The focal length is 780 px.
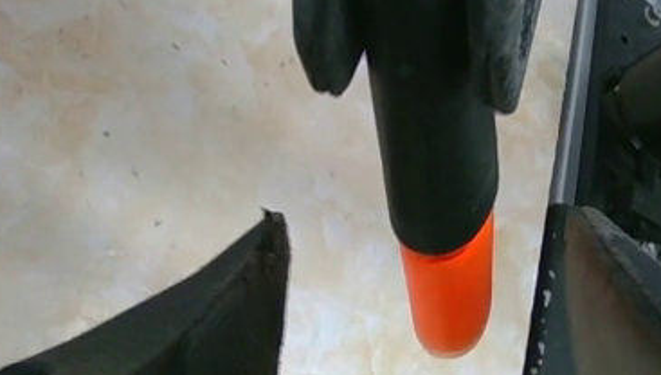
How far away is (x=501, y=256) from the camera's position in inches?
13.14

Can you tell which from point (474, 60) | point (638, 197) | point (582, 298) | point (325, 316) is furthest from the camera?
point (638, 197)

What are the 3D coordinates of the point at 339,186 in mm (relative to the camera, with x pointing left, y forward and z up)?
(-4, 305, 1)

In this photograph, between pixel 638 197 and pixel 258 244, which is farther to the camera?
pixel 638 197

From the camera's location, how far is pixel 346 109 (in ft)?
1.056

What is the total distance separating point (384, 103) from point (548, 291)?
0.860ft

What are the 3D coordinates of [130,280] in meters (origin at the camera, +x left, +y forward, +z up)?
(0.060, 0.252, -0.028)

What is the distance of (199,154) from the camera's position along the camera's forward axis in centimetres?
28.1

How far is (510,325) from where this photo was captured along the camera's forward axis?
0.322 metres

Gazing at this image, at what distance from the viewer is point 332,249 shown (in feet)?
0.963

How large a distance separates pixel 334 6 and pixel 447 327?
6.8cm

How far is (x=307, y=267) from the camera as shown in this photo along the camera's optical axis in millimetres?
285

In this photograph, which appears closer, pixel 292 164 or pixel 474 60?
pixel 474 60

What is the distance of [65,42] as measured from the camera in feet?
0.891

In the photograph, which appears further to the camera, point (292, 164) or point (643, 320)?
point (292, 164)

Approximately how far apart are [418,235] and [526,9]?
4.1cm

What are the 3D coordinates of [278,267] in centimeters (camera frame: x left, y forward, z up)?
(0.8, 13.7, -1.3)

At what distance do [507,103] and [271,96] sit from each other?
220 millimetres

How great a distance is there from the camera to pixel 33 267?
0.789ft

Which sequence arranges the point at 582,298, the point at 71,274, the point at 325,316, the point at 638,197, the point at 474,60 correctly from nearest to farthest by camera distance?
the point at 474,60 < the point at 582,298 < the point at 71,274 < the point at 325,316 < the point at 638,197

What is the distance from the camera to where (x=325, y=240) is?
293 mm

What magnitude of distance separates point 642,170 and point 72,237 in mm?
275

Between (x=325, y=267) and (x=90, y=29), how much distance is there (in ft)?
0.383
